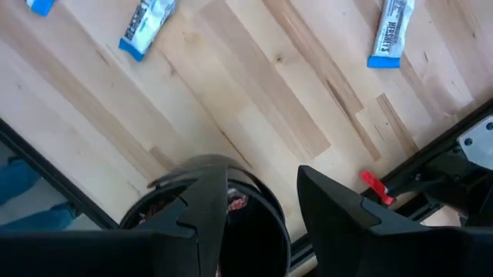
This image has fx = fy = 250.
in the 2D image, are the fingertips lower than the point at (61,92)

yes

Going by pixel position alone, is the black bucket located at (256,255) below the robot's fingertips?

yes

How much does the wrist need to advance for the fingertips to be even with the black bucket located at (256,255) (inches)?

3.9 inches

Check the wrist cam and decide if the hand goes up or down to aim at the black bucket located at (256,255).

down

